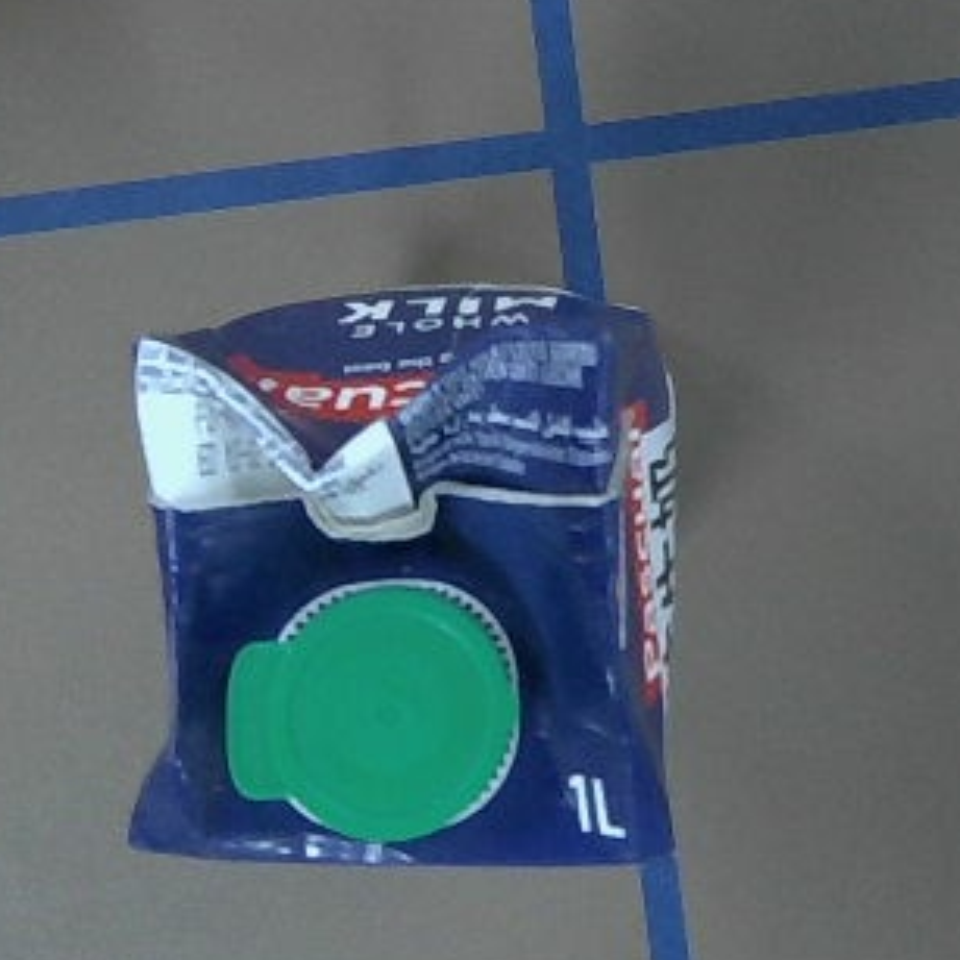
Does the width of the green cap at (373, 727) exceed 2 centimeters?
Yes.
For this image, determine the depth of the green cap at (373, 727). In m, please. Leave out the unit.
0.184
